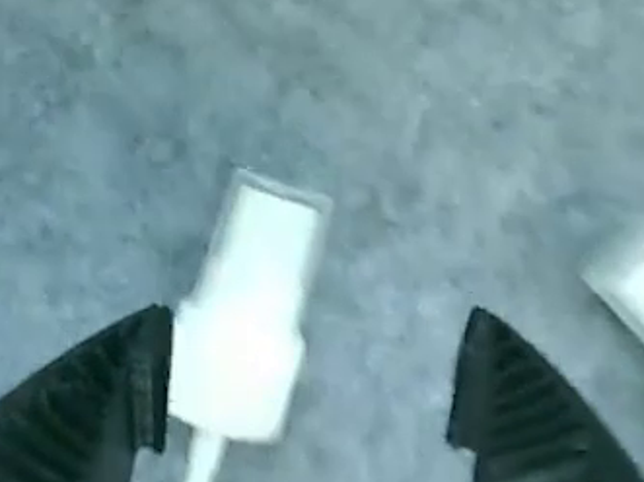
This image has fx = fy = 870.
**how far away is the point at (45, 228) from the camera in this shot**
I'd say 16.3 centimeters.

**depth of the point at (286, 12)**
Its depth is about 15.6 centimeters.

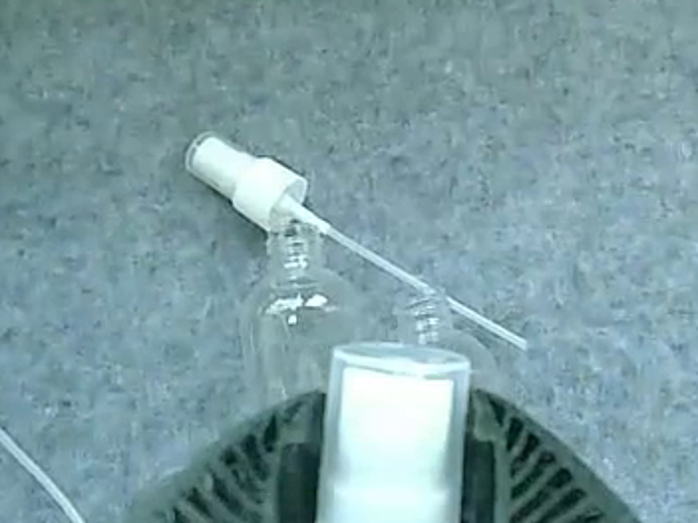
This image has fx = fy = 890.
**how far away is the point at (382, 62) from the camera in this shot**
I'd say 34.7 centimeters.

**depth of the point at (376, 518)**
Its depth is about 11.7 centimeters.

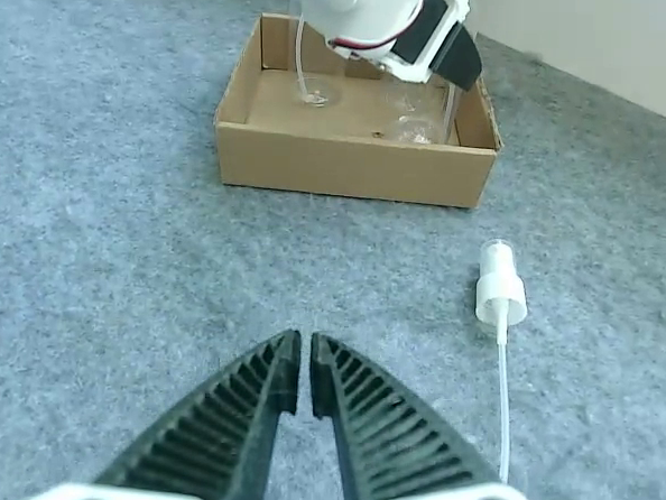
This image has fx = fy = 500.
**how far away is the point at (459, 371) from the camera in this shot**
I'd say 22.5 centimeters.

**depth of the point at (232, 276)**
Its depth is about 25.2 centimeters.

